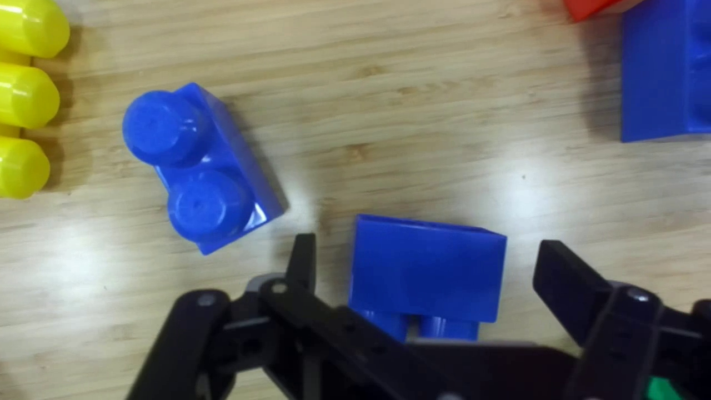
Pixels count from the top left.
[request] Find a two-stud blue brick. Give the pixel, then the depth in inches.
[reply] (x=428, y=271), 6.6 inches
